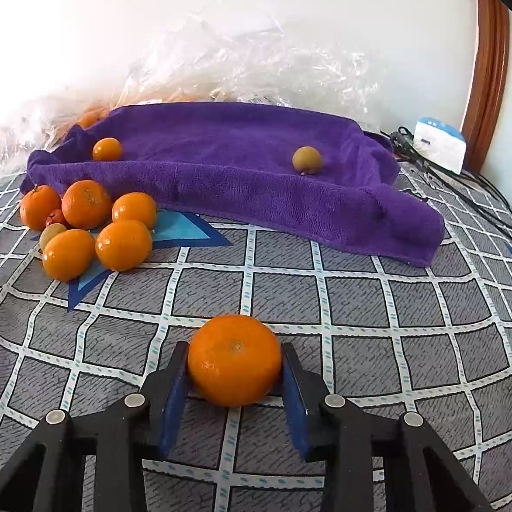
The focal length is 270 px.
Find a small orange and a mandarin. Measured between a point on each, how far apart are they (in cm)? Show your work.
Small orange: pixel (107, 149), depth: about 23.8 cm
Mandarin: pixel (234, 359), depth: about 9.8 cm
Gap across the image: about 21.7 cm
Depth gap = 23.8 - 9.8 = 14.0 cm
Total distance = sqrt(gap across the image^2 + depth gap^2) = sqrt(21.7^2 + 14.0^2) = 25.8 cm
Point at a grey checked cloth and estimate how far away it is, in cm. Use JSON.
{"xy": [361, 299], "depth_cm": 14.3}
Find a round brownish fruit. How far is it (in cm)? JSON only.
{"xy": [307, 159], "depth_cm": 21.6}
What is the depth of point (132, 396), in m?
0.076
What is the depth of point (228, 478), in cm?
8.4
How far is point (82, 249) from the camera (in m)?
0.151
